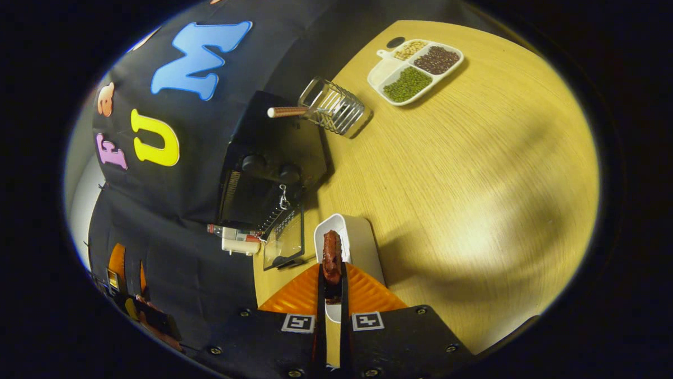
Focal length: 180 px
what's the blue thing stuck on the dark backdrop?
a letter m
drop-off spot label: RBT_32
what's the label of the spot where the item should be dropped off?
RBT_32
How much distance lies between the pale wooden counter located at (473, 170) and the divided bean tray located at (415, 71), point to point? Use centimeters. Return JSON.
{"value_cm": 18.0}
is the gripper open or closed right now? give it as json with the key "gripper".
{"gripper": "closed"}
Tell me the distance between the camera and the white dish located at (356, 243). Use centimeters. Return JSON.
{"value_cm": 17.5}
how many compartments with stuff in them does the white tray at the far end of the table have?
there are three.
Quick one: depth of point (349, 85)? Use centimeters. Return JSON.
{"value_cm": 34.4}
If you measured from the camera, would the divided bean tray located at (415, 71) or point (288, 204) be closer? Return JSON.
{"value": "divided bean tray located at (415, 71)"}
